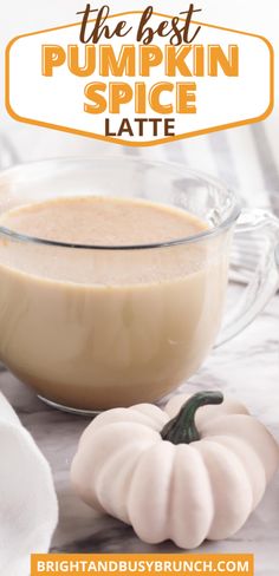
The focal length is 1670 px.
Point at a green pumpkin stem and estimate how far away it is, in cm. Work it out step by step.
Location: (187, 418)
Opposite edges: (169, 440), (213, 392)
Size in pixels = sqrt((213 - 169)^2 + (440 - 392)^2) = 65 px
Physical size: about 2.2 cm
Depth = focal length * physical size / size in pixels = 1670 * 2.2 / 65 = 56.5 cm
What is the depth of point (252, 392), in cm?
65.5
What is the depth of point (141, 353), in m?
0.612
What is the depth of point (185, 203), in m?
0.658
